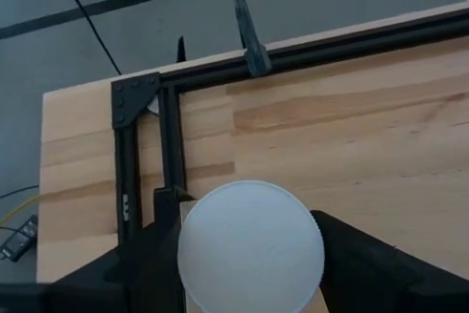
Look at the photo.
the white cap how wide
Use cm. Just the number. 4.4
